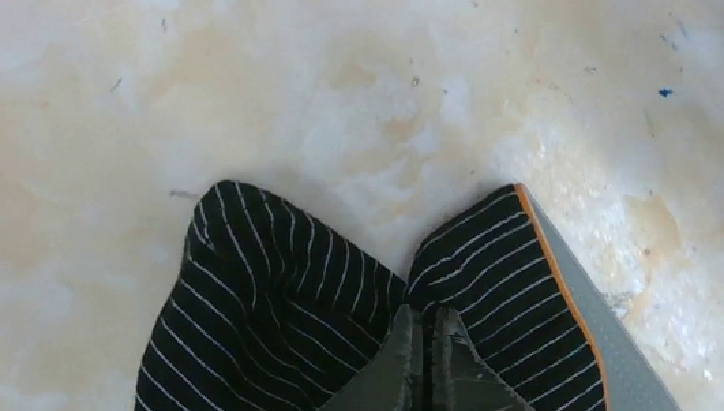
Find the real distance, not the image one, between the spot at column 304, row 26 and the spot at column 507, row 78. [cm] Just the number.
5.5
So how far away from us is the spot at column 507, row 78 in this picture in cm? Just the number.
15.8
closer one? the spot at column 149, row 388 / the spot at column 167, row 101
spot at column 149, row 388
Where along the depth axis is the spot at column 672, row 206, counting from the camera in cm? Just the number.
15.5
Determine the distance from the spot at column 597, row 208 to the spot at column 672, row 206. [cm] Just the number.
2.2
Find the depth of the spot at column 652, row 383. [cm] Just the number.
15.2
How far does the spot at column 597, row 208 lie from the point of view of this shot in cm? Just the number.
15.6
